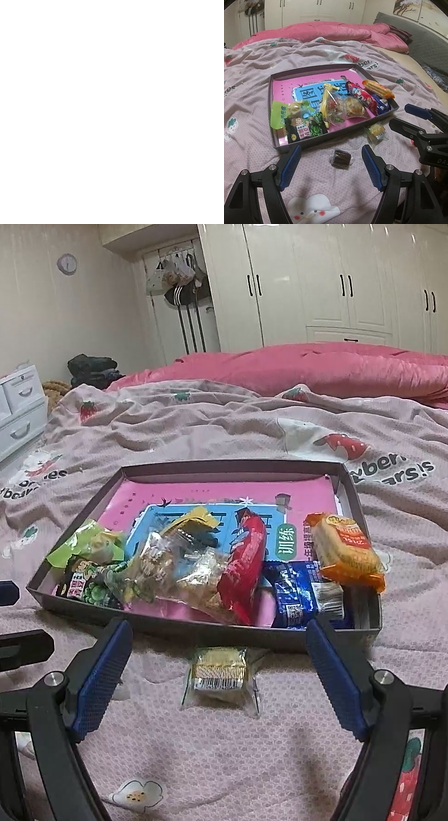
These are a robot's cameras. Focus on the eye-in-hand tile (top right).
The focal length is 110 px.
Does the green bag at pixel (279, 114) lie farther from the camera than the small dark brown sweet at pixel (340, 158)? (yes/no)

Yes

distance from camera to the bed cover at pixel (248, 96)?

216 mm

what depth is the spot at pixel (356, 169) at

168 mm

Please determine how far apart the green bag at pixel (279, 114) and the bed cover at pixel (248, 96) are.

135 mm

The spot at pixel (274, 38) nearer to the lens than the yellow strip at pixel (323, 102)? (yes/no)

No

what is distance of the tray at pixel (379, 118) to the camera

229 mm

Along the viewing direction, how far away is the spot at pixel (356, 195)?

137 mm

